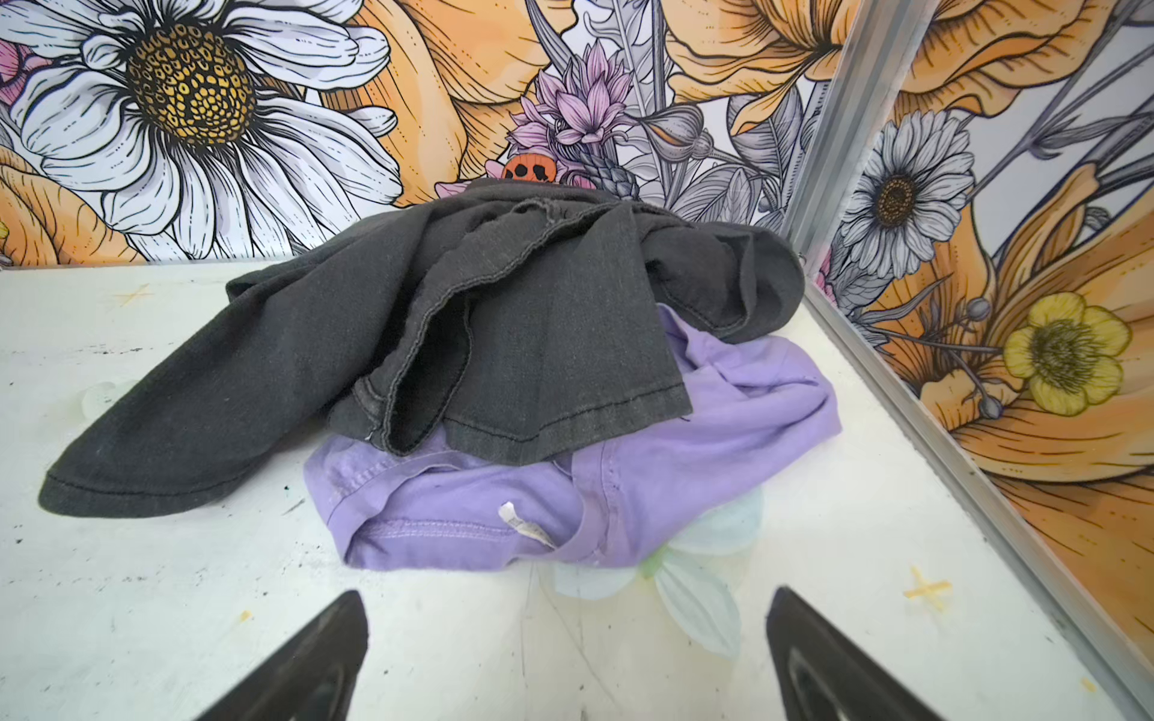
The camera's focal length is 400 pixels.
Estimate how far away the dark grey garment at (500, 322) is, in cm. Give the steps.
True span ≈ 37.2 cm
Endpoints: (151, 371), (802, 281)
Span in pixels = √((802 - 151)² + (371 - 281)²) = 657 px
Distance from the camera = focal length · true span / span in pixels = 400 · 37.2 / 657 = 22.6 cm
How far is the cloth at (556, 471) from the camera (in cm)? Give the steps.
True span ≈ 26.9 cm
Endpoints: (342, 556), (817, 369)
Span in pixels = √((817 - 342)² + (556 - 369)²) = 510 px
Distance from the camera = focal length · true span / span in pixels = 400 · 26.9 / 510 = 21.1 cm
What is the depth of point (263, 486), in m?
0.224
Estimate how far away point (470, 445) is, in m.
0.215
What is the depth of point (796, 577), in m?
0.189
